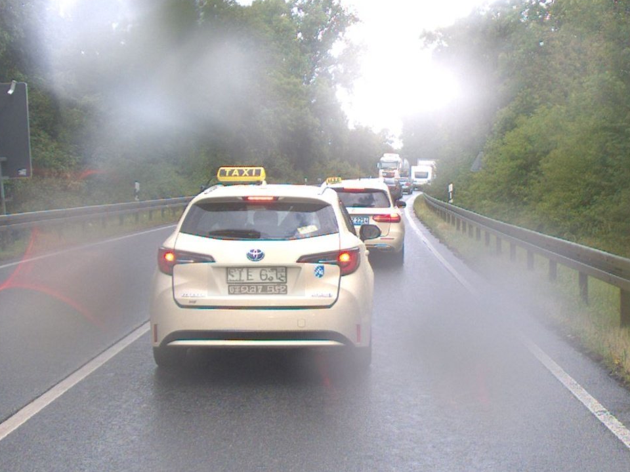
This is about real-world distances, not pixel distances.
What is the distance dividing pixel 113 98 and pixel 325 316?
4062cm

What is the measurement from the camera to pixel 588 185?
2757 centimetres

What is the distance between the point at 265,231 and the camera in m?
8.41

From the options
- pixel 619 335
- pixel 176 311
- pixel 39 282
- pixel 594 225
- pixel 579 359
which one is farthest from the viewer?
pixel 594 225

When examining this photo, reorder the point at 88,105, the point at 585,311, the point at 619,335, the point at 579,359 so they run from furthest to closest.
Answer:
the point at 88,105 > the point at 585,311 > the point at 619,335 > the point at 579,359

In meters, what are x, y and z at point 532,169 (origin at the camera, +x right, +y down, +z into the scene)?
(7.21, -2.09, 34.76)

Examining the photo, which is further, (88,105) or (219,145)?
(219,145)

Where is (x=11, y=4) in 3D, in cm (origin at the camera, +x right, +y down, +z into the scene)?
(-718, -525, 2529)

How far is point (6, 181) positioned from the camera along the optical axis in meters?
23.6

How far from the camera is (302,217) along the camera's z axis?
8.55 metres

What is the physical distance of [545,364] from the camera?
8918 mm

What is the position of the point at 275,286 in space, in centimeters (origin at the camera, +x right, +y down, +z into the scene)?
(-29, 34, 776)

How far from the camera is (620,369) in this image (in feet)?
27.0

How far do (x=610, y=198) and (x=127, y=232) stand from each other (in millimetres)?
12996

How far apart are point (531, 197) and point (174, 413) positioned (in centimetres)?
2468

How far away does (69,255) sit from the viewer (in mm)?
21140

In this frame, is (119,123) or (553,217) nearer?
(553,217)

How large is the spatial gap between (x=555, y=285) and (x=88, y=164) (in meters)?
27.1

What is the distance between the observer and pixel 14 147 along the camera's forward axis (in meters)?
23.6

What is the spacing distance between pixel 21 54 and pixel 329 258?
76.2 feet

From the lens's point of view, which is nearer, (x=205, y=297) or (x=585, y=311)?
(x=205, y=297)

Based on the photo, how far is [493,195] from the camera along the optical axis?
36.4 meters

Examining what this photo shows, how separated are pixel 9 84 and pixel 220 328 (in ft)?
75.5
